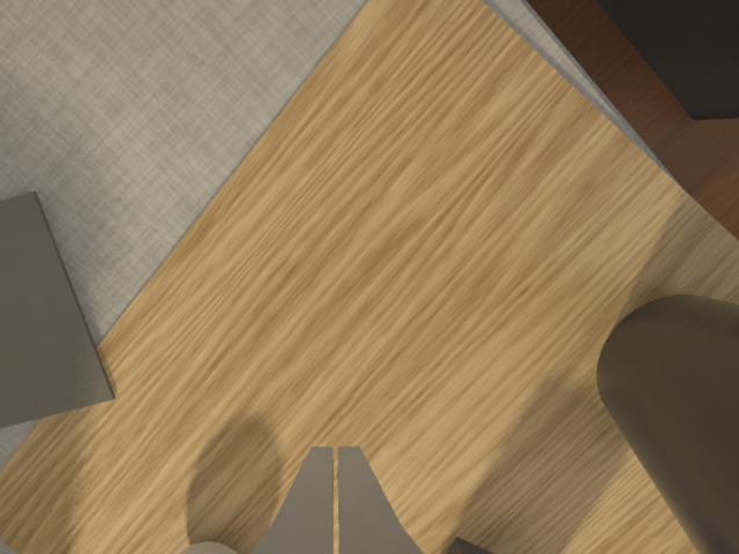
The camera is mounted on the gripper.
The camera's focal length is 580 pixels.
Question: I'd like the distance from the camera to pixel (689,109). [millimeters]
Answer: 970 millimeters.

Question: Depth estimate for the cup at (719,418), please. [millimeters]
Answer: 141 millimeters.

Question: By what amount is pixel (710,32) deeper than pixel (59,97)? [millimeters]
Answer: 594 millimeters.

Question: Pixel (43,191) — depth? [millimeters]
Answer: 194 millimeters.

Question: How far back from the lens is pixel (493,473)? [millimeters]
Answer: 224 millimeters.

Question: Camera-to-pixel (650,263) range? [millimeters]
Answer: 208 millimeters.

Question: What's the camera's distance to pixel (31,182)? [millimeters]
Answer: 193 millimeters.

